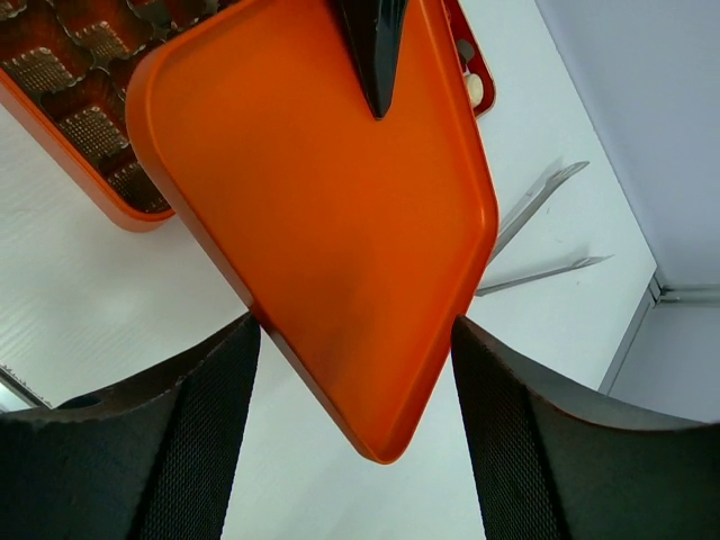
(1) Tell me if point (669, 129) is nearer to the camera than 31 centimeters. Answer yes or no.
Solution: no
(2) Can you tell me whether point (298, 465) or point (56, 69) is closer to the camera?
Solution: point (56, 69)
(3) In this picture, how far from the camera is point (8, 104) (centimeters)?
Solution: 25.1
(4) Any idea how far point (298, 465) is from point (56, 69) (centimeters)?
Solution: 33.3
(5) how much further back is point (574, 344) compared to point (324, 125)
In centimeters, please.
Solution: 42.8
